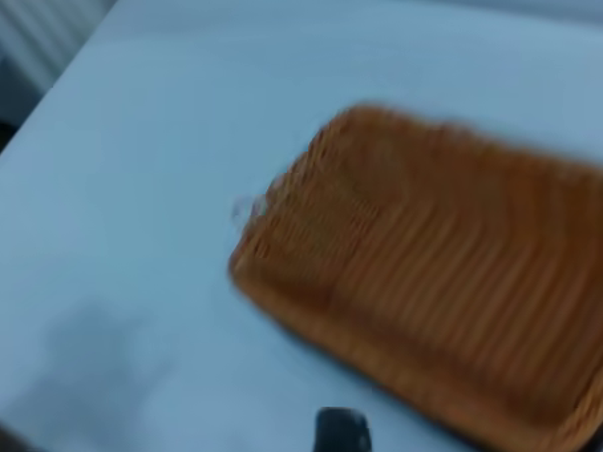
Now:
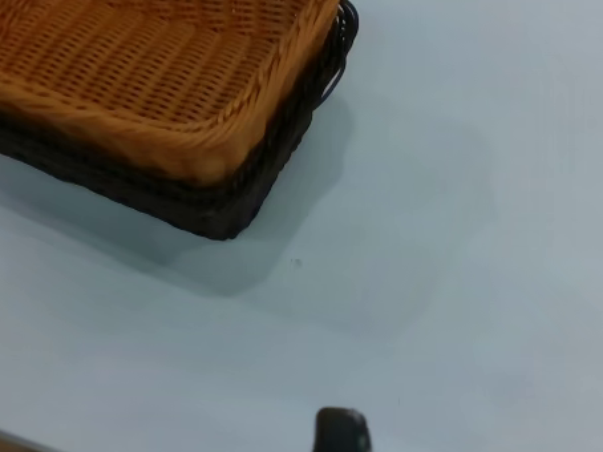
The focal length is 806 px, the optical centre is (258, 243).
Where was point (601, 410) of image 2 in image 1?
out of view
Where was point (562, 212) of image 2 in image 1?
out of view
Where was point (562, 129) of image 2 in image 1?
out of view
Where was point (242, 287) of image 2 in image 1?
out of view
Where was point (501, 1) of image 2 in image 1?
out of view
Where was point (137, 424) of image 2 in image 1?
out of view
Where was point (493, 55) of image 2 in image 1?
out of view
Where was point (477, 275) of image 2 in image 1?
out of view
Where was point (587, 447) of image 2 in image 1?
out of view
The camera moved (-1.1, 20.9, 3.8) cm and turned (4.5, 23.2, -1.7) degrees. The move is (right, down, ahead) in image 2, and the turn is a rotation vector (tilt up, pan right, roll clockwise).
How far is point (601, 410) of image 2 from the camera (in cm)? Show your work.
Match in image 1: out of view, so can't triangulate
Depth by eye ≈ 49.9 cm
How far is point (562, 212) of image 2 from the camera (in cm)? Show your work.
Match in image 1: out of view, so can't triangulate
Depth by eye ≈ 58.4 cm
